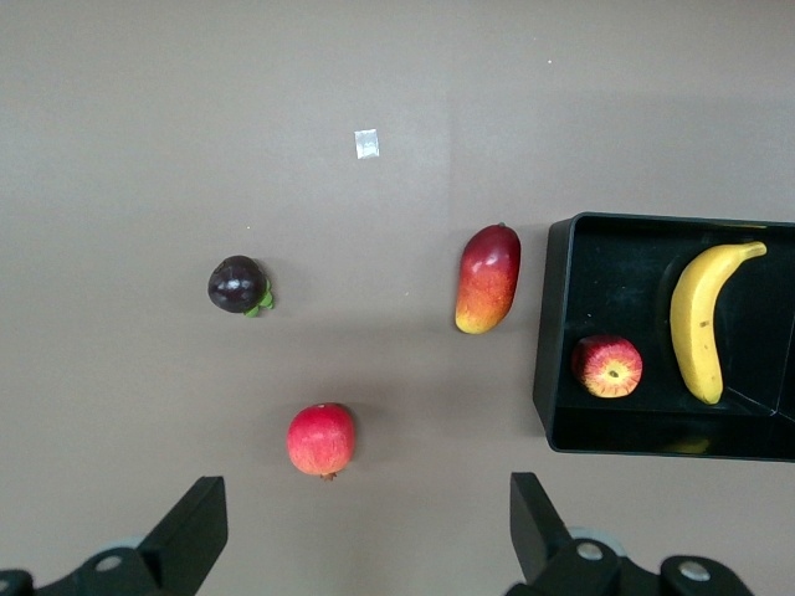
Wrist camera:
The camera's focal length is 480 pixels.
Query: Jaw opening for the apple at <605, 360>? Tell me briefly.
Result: Roughly 7.1 cm.
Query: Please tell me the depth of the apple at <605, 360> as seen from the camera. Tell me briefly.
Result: It's 50.7 cm away.
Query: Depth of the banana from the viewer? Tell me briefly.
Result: 52.0 cm or so.
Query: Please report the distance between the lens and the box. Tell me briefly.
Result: Somewhere near 55.3 cm.
